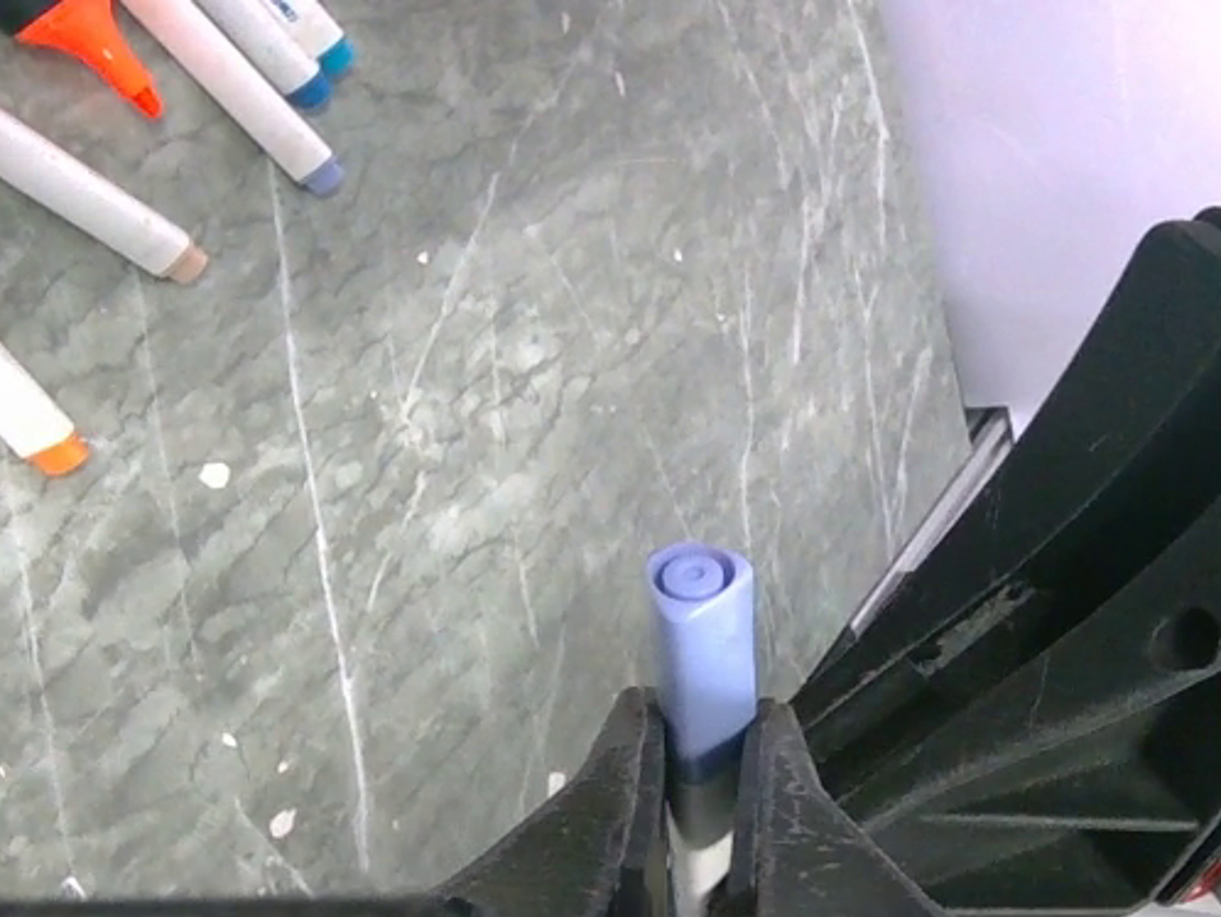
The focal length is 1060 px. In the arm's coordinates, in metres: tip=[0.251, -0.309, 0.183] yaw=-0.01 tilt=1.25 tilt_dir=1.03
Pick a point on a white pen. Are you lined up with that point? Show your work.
White pen: at (104, 214)
Where the gripper would land if lowered straight down: (96, 691)
Gap right in the picture: about -0.010 m
Gap up in the picture: about 0.108 m
Picture right, in the arm's axes = (cos(yaw), sin(yaw)) = (cos(-0.01), sin(-0.01)) = (1.000, -0.010)
Picture up, in the arm's axes = (-sin(yaw), cos(yaw)) = (0.010, 1.000)
Move = gap right * picture right + gap up * picture up = -0.010 * (1.000, -0.010) + 0.108 * (0.010, 1.000) = (-0.009, 0.108) m
Goal = tip + move = (0.251, -0.309) + (-0.009, 0.108) = (0.242, -0.201) m
Distance to move = sqrt((-0.009)^2 + 0.108^2) = 0.108 m
Lined up (within 0.02 m)? 0.108 >= 0.02, so no
